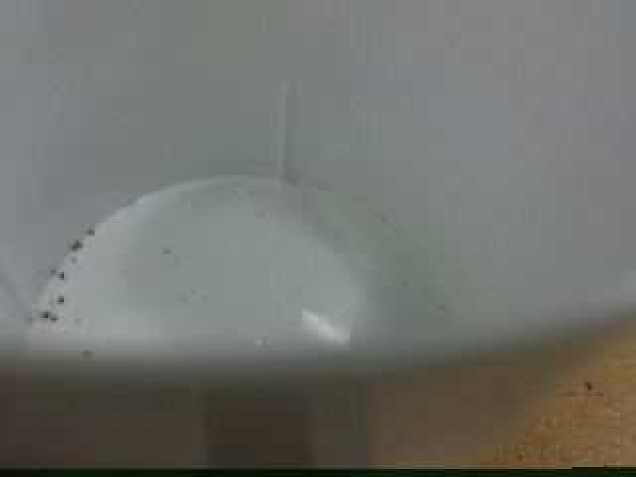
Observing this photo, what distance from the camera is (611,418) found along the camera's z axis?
1.086ft

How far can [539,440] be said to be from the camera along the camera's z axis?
1.053 ft

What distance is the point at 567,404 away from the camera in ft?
1.094
